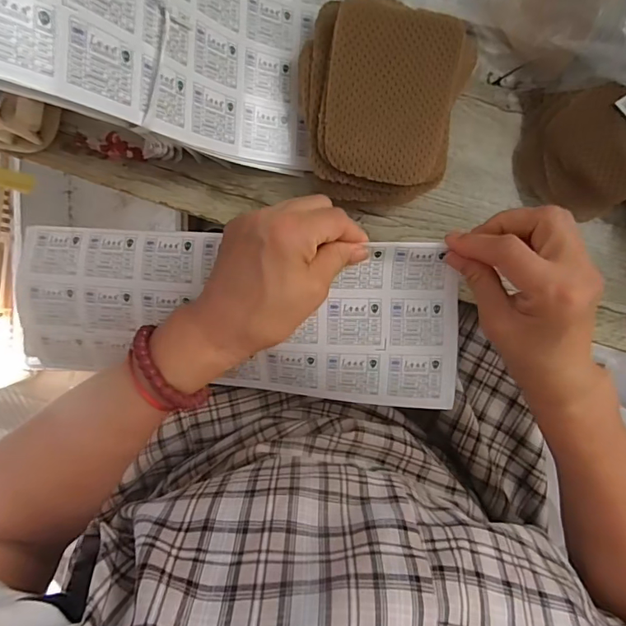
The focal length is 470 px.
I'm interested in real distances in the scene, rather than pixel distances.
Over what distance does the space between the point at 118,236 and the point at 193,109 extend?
0.107 m

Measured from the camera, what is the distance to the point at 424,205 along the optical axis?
385 mm

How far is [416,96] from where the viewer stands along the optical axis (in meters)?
0.346

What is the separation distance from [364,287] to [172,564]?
0.200 metres

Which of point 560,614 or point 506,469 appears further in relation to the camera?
point 506,469

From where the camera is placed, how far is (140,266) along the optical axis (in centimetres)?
34.2

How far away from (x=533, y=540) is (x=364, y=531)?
0.389ft

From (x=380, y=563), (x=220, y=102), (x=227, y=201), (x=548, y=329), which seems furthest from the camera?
(x=227, y=201)

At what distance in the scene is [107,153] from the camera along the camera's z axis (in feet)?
1.265

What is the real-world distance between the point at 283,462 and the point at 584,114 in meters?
0.337

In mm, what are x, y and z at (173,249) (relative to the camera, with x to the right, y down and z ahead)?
(-98, -46, 338)

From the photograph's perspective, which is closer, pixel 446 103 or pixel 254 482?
pixel 254 482

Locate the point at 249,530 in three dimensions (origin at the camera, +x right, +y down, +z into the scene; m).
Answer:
(-0.030, 0.105, 0.234)

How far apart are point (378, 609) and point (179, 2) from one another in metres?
0.357

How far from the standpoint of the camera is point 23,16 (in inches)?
8.81

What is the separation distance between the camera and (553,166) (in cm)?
36.0

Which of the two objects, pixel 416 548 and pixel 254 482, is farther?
pixel 254 482

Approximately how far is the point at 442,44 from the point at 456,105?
0.053m

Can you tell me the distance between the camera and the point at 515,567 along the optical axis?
24.4cm

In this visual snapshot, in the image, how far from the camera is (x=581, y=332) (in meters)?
0.274

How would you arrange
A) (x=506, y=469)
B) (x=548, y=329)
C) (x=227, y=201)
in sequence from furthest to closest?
(x=506, y=469) > (x=227, y=201) > (x=548, y=329)

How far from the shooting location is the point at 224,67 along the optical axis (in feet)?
1.112

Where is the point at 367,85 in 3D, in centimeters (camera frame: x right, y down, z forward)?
(4.2, -17.1, 34.4)
